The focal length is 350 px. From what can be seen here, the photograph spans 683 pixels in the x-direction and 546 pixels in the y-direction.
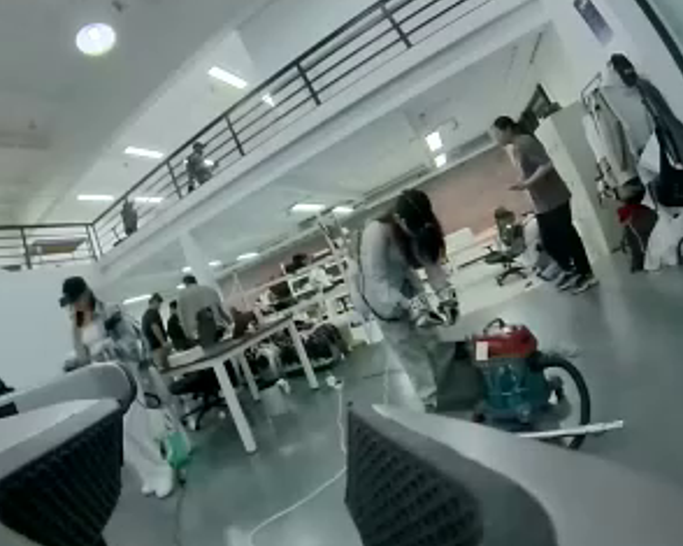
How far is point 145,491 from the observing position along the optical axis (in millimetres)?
2074

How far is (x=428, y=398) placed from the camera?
2.23 metres

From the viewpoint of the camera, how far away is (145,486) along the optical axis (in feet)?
6.85

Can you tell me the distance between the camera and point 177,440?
249.1cm

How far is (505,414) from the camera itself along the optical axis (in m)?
1.69

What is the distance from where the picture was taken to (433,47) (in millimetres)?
3480

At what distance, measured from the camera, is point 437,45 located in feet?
11.35
